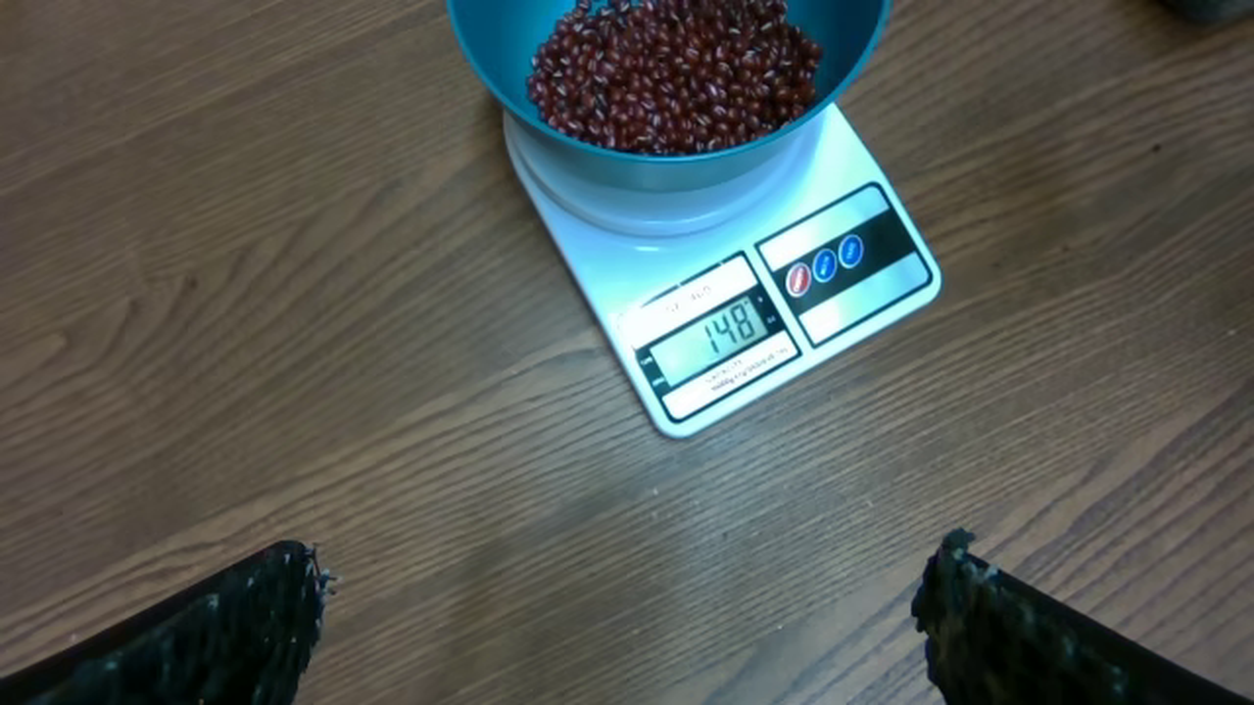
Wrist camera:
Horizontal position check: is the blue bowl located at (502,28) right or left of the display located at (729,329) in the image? left
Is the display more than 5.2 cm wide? No.
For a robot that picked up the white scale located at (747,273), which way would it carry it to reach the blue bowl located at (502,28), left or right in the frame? left
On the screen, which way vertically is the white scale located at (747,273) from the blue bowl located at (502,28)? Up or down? down
